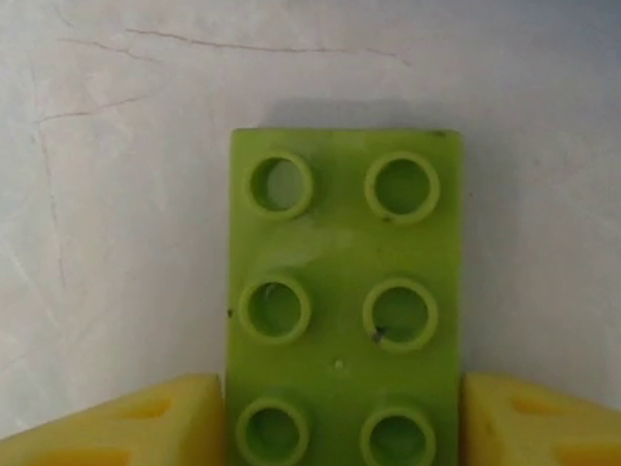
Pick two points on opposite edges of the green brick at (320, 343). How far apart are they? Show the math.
True size ≈ 3.0 cm
Edge pixels: (229, 343), (459, 344)
Size in pixels = √((459 − 229)² + (344 − 343)²) = 230 px
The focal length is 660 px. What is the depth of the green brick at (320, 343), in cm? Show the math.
Distance = focal length × true size / size in pixels = 660 × 3.0 / 230 = 8.6 cm
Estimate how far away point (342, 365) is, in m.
0.085
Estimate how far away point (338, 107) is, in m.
0.098
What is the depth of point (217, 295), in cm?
9.9
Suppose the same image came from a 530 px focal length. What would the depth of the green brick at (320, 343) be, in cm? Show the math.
Distance = focal length × true size / size in pixels = 530 × 3.0 / 230 = 6.9 cm
